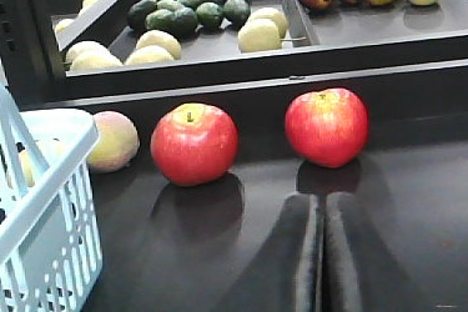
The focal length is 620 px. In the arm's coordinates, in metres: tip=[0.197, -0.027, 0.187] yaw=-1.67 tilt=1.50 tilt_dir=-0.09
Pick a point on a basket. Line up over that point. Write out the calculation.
Basket: at (11, 248)
Spot straight below the gripper: below the image
Error right in the image ≈ -0.198 m
Error up in the image ≈ 0.212 m
Image right, in the arm's axes = (cos(yaw), sin(yaw)) = (cos(-1.67), sin(-1.67)) = (-0.099, -0.995)
Image up, in the arm's axes = (-sin(yaw), cos(yaw)) = (0.995, -0.099)
Move = error right × image right + error up × image up = -0.198 × (-0.099, -0.995) + 0.212 × (0.995, -0.099) = (0.231, 0.176) m
Target = tip + move = (0.197, -0.027) + (0.231, 0.176) = (0.428, 0.149) m
Length of the move = √(0.231² + 0.176²) = 0.290 m
Already lined up (within 0.02 m)? 0.290 ≥ 0.02, so no
